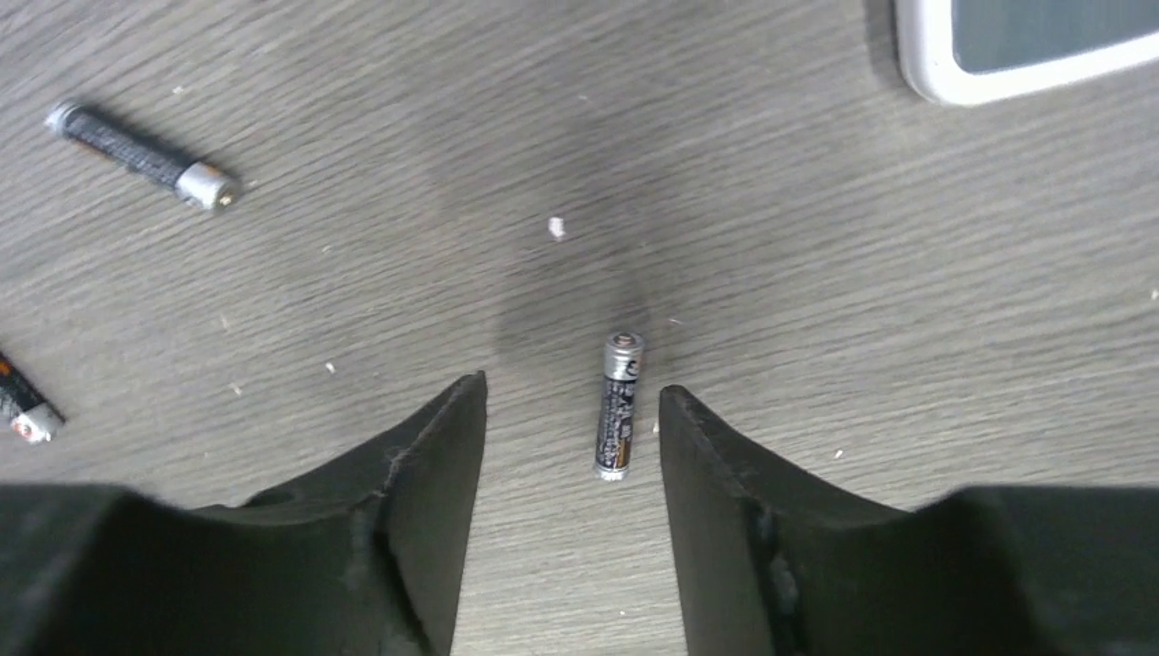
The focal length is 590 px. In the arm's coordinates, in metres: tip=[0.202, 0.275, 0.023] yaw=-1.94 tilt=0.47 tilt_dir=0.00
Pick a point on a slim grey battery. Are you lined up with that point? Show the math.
Slim grey battery: pixel (78, 122)
Where the gripper would land: (578, 375)
Error right in the image ≈ -0.117 m
Error up in the image ≈ 0.063 m
Image right, in the arm's axes = (cos(yaw), sin(yaw)) = (cos(-1.94), sin(-1.94)) = (-0.361, -0.933)
Image up, in the arm's axes = (-sin(yaw), cos(yaw)) = (0.933, -0.361)
Move = error right × image right + error up × image up = -0.117 × (-0.361, -0.933) + 0.063 × (0.933, -0.361) = (0.101, 0.086) m
Goal = tip + move = (0.202, 0.275) + (0.101, 0.086) = (0.303, 0.361) m
Distance to move = √(0.101² + 0.086²) = 0.133 m
Lined up (within 0.02 m)? 0.133 ≥ 0.02, so no
